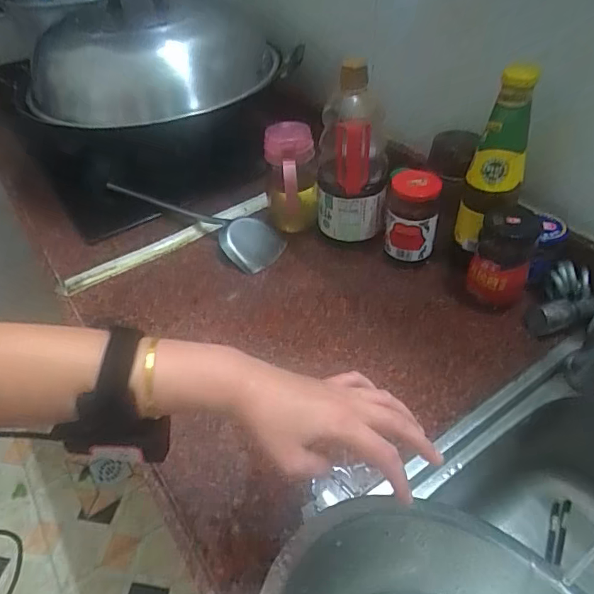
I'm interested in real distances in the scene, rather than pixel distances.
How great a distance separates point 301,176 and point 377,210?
0.13 m

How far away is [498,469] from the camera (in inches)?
25.85

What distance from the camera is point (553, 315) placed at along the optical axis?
589 mm

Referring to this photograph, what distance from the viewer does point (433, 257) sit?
0.72 metres

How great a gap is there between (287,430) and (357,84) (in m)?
0.48

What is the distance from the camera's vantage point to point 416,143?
2.780 feet

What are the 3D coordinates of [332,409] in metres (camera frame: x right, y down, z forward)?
(0.024, 0.076, 0.323)

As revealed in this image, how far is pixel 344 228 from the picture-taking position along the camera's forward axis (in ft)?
2.38

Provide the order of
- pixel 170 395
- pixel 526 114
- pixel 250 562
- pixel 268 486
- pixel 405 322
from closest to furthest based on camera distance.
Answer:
pixel 170 395
pixel 250 562
pixel 268 486
pixel 526 114
pixel 405 322

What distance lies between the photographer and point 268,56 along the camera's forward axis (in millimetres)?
878

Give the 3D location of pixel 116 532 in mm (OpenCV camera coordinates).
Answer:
(-477, 620, 1259)

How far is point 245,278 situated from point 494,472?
445 mm

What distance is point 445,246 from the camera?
0.72 meters

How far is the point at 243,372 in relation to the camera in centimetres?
32.4

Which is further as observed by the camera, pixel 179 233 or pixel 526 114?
pixel 179 233

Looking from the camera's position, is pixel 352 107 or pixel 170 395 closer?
pixel 170 395

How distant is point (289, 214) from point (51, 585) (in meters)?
1.11

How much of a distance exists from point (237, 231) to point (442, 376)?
371mm

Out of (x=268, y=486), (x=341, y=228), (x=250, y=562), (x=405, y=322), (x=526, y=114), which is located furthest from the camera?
(x=341, y=228)

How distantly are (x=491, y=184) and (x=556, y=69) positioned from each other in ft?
0.51

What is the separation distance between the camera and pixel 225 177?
1.00 meters

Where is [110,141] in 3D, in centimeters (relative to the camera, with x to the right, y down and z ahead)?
(-38.5, -32.2, 98.5)

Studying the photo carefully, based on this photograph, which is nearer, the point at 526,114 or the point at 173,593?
the point at 526,114
